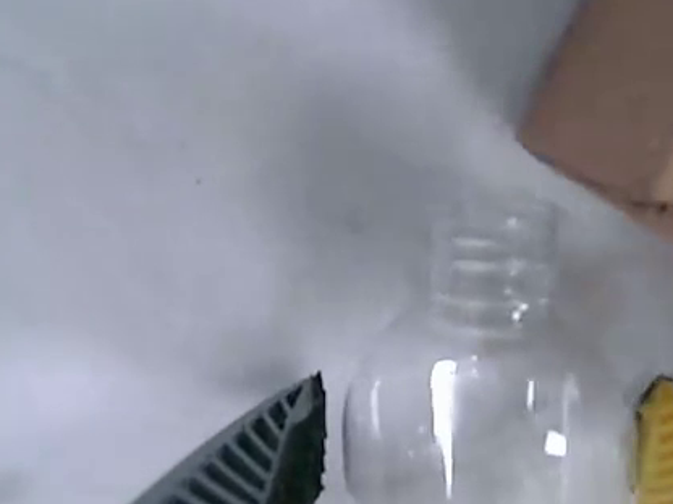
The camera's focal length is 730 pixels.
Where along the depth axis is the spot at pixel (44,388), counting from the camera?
5.2 inches or so.

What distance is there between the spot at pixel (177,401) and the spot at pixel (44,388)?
Approximately 0.9 inches.

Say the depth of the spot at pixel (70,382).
5.2 inches or so.

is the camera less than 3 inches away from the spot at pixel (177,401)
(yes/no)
No

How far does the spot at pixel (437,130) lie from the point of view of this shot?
4.7 inches.

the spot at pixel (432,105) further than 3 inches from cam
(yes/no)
Yes

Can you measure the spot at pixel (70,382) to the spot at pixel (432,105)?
The distance is about 3.1 inches.

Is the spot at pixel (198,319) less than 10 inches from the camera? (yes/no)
Yes

